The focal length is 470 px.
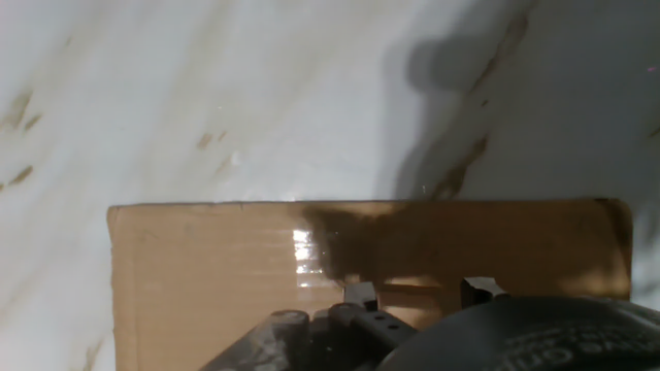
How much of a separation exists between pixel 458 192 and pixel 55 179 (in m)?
0.230

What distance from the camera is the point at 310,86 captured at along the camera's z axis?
0.263 meters

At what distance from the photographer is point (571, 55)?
259 mm

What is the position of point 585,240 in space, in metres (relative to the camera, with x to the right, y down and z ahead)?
(0.138, 0.029, 0.261)

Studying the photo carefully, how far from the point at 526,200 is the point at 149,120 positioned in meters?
0.218

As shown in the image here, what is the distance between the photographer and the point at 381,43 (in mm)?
261

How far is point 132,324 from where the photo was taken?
0.884 feet

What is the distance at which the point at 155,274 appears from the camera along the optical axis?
268mm

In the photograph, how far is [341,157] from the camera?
0.867 feet

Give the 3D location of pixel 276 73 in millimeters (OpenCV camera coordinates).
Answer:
(-34, -65, 263)

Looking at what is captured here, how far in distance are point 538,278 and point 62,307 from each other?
27.3 centimetres

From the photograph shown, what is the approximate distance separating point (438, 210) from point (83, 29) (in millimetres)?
225

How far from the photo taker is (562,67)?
260mm

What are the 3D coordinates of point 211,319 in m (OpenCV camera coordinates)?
(-0.071, 0.075, 0.267)

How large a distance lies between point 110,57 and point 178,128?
0.180ft

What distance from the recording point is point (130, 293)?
26.9 centimetres

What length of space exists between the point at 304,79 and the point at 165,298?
14.8 centimetres

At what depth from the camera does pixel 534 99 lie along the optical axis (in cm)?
26.1
